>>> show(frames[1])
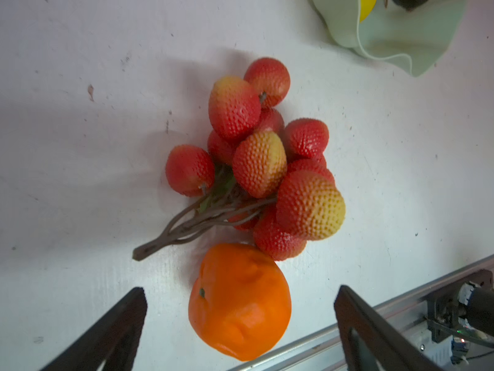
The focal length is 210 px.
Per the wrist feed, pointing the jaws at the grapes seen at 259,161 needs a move up.
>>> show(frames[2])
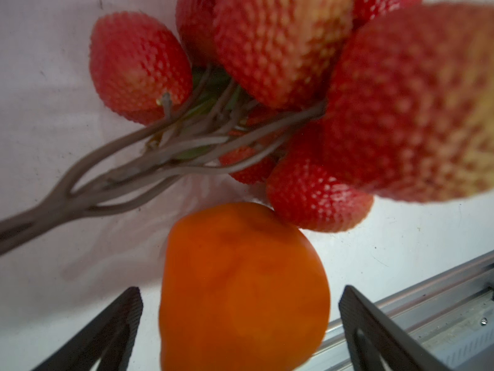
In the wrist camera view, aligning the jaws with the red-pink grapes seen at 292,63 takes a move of 0.5 inches right and 3.5 inches up.
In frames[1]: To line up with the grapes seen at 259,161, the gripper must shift right.
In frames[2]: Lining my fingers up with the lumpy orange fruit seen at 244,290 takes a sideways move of 0.1 inches right.
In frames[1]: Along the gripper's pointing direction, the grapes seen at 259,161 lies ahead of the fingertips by 2.2 inches.
